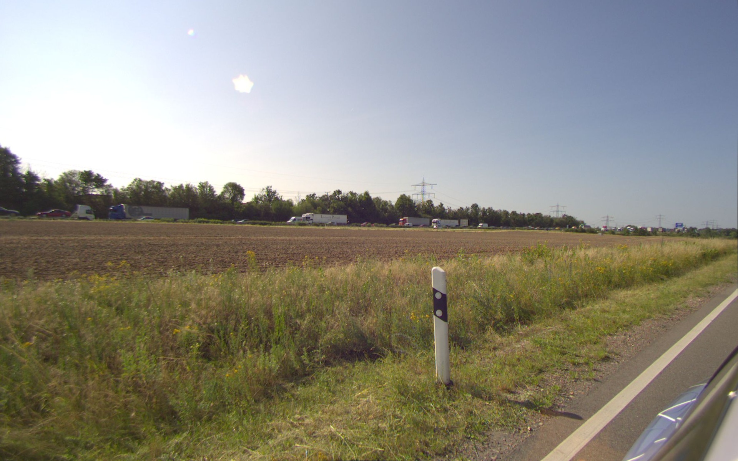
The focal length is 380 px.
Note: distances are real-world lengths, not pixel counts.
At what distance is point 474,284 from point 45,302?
677 centimetres

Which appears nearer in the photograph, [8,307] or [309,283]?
[8,307]

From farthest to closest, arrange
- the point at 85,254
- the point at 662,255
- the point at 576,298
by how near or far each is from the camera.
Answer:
the point at 662,255
the point at 85,254
the point at 576,298

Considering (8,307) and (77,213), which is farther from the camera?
(77,213)

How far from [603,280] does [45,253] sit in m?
16.1

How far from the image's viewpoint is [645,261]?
14.6 meters

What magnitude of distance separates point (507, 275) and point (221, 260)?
25.7 ft

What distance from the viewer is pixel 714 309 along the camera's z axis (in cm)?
739

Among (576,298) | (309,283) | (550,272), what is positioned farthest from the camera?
(550,272)

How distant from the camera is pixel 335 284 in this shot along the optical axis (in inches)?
268

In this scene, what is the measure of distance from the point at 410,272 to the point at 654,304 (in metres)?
4.72

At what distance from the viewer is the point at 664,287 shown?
10.3m

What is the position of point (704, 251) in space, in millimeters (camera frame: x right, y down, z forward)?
(19148, 1399, 21459)

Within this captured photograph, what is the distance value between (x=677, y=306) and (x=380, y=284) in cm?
583

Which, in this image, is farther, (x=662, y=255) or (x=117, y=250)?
(x=662, y=255)

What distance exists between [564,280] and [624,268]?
4.43 metres

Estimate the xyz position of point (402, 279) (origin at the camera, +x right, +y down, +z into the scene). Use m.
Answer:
(0.76, 1.01, 7.52)

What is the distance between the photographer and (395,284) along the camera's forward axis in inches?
286

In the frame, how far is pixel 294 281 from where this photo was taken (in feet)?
20.8

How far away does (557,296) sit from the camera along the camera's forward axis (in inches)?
325

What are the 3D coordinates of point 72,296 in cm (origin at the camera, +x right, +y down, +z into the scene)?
(-361, 83, 473)

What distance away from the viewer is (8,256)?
1034 cm

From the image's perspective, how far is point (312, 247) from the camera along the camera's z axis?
16.7m
